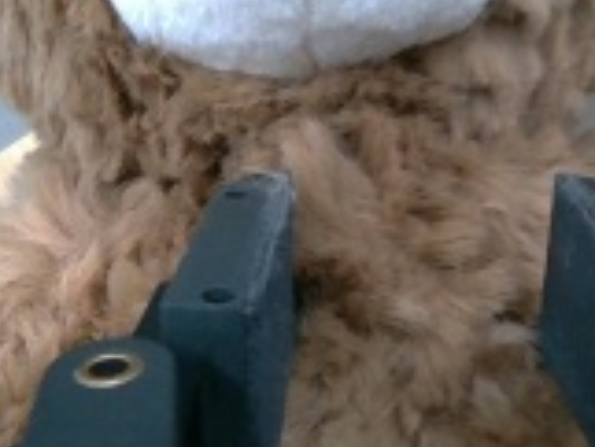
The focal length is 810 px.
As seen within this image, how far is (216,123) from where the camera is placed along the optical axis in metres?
0.127

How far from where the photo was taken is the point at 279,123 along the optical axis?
0.126 meters

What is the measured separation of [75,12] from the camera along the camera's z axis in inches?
4.65

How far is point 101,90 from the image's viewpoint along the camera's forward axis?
12.4 cm

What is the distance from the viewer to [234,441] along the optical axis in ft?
0.258

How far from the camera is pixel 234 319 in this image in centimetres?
7.5
